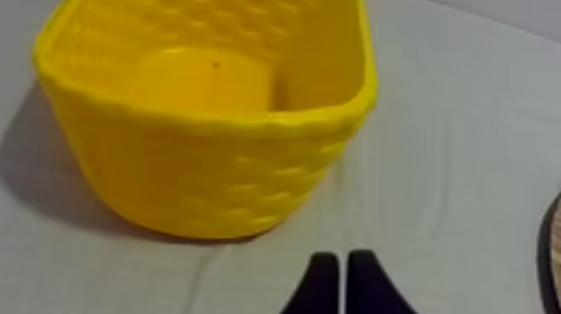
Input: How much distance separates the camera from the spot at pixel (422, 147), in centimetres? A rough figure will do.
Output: Around 47 cm.
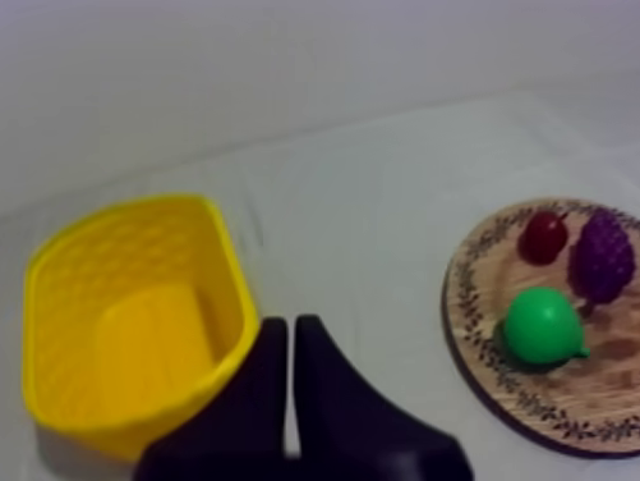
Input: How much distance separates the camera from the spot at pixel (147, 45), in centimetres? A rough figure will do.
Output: Around 59 cm.
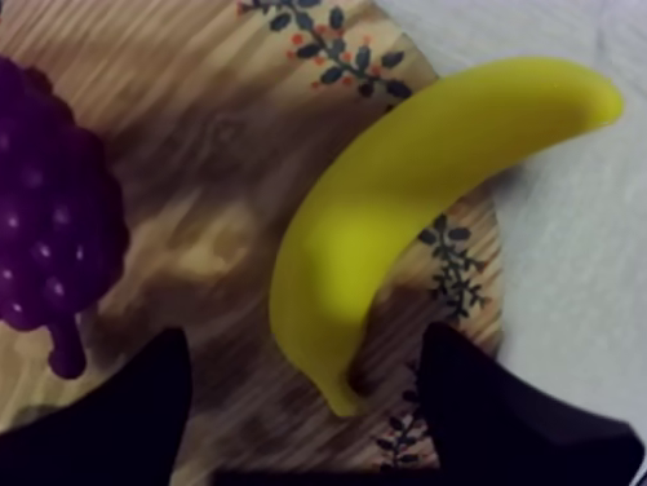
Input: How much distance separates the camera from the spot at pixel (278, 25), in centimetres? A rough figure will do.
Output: Around 18 cm.
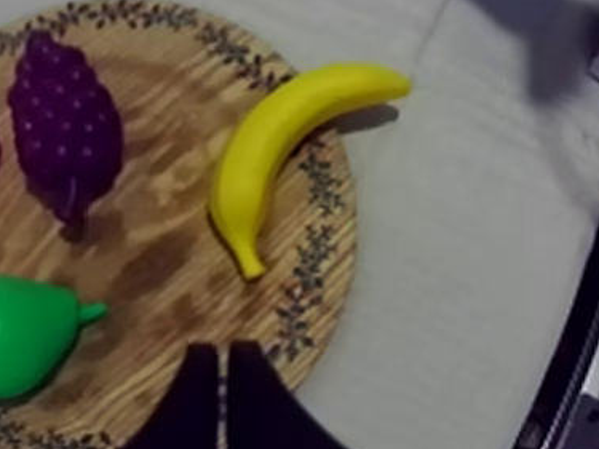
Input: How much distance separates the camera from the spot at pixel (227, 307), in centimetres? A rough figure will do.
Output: Around 36 cm.
